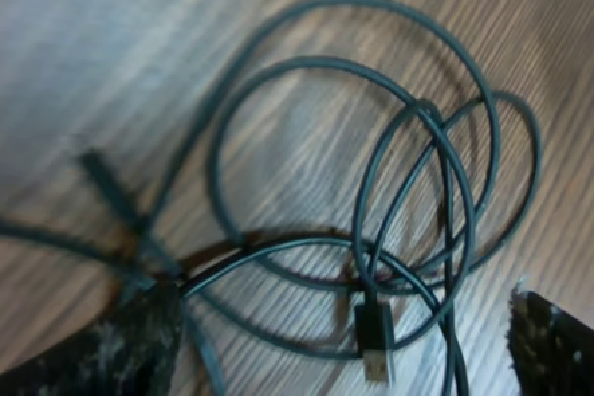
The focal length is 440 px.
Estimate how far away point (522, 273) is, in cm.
22.1
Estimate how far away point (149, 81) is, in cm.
15.2
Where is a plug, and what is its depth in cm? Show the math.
Position in the image: (373, 317)
Endpoints: (357, 341), (393, 341)
Size in pixels = 393 - 357 = 36 px
Real size ≈ 1.5 cm
Depth = focal length · real size / size in pixels = 440 · 1.5 / 36 = 18.3 cm
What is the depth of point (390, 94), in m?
0.187
